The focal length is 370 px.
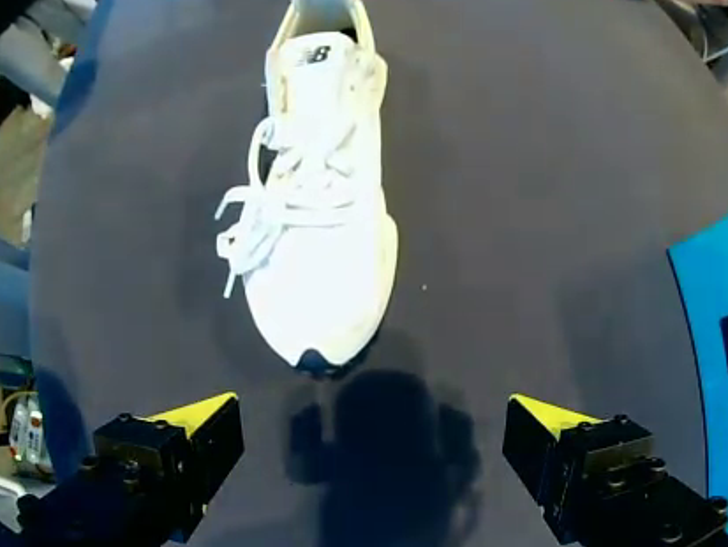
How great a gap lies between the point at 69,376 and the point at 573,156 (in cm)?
51.8

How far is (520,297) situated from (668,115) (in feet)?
1.069

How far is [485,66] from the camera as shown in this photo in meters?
0.319

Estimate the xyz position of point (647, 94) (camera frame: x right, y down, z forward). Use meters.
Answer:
(0.342, -0.215, 0.311)

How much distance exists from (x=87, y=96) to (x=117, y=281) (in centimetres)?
27.9

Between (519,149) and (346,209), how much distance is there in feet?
0.619

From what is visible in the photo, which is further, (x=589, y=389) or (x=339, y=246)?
(x=589, y=389)

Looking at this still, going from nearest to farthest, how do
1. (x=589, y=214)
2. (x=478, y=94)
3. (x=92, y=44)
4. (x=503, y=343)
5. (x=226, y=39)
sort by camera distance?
(x=503, y=343) < (x=589, y=214) < (x=478, y=94) < (x=226, y=39) < (x=92, y=44)

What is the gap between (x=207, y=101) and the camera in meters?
0.320

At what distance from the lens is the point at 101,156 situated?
313mm

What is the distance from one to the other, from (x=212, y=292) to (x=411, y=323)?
0.509 feet

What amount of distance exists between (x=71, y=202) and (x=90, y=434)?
0.782 ft

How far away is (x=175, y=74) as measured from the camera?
33.4 cm

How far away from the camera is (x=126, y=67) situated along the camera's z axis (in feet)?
1.134

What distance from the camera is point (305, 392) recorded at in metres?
0.255

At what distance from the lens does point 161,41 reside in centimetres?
35.3

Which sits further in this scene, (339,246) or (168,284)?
(168,284)

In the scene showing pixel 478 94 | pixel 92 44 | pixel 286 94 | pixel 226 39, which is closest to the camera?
pixel 286 94

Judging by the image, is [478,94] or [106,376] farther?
[478,94]

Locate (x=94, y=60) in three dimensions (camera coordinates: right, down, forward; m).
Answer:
(-0.387, -0.298, 0.358)

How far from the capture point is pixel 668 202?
279 mm

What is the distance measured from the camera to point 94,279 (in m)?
0.281

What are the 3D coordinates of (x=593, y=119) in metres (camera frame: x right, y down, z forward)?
(0.232, -0.157, 0.302)
